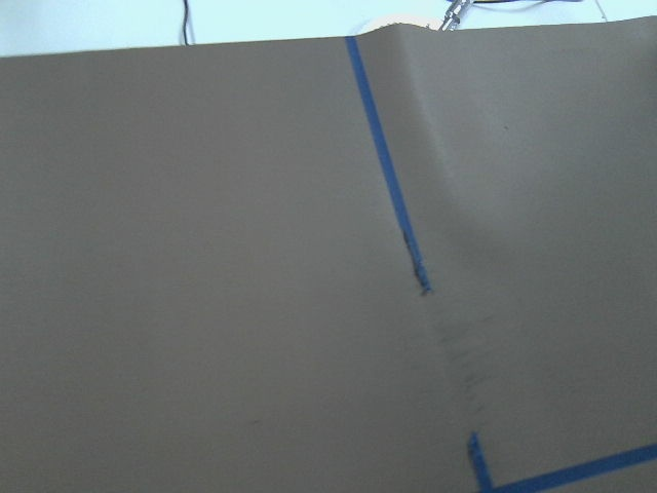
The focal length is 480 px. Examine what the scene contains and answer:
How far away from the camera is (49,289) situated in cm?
33.4

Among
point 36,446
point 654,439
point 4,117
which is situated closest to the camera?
point 36,446

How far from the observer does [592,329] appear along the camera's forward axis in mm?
375

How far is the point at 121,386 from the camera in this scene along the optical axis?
31.7cm

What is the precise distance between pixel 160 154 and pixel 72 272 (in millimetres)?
113

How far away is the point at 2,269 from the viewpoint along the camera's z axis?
334mm

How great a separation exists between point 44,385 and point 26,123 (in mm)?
207

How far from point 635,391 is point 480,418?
0.417 ft

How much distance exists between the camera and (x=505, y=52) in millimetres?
471

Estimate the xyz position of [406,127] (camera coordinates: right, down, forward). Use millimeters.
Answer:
(68, -108, 423)

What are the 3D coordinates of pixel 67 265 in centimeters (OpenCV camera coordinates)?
(-18.7, 1.2, 34.1)

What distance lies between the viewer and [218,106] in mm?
406

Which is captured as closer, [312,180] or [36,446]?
[36,446]

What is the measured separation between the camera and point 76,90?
1.288ft

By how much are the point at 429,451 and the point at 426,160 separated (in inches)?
9.14

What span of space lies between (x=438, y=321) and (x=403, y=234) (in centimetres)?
7.4

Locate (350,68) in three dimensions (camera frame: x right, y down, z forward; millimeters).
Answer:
(20, -166, 439)

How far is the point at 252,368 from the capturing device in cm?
33.2

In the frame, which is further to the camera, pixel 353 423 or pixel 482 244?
pixel 482 244

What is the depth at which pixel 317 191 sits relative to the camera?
0.39 metres

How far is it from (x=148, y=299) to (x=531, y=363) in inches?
11.24

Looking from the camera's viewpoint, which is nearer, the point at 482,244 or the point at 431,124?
the point at 482,244

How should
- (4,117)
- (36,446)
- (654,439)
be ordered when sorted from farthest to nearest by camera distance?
1. (4,117)
2. (654,439)
3. (36,446)
